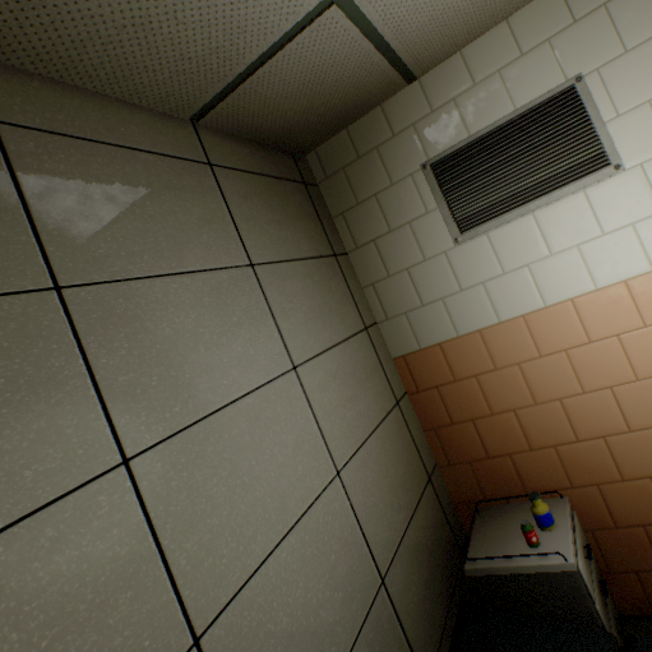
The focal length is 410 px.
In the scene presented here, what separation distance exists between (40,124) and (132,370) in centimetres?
78

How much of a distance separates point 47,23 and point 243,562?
64.3 inches

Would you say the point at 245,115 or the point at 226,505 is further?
the point at 245,115

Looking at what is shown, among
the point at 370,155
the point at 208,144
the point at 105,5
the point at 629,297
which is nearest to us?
the point at 105,5

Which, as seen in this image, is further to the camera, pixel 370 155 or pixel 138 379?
pixel 370 155

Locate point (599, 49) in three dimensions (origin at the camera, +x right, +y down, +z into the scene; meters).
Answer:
(1.30, -1.32, 1.82)

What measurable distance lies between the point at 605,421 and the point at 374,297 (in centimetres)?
143

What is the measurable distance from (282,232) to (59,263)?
44.6 inches

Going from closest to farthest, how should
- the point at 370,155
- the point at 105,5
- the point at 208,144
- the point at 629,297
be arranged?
the point at 105,5 → the point at 208,144 → the point at 629,297 → the point at 370,155

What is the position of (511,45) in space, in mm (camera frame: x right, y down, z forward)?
(950, -1444, 1975)

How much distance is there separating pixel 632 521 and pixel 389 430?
53.7 inches

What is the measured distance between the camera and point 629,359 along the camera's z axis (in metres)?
2.04

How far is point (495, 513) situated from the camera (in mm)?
2360

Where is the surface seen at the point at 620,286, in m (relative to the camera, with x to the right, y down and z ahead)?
(1.48, -0.20, 1.99)

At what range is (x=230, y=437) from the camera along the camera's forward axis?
4.57 ft

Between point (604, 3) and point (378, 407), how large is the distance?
2255mm

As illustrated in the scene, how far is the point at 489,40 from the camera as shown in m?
2.01

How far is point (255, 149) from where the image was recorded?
2.14 metres

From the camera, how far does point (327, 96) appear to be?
6.56 ft

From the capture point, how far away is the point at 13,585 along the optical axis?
853mm

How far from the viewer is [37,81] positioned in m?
1.23

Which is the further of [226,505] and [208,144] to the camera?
[208,144]

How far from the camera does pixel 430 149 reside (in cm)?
227
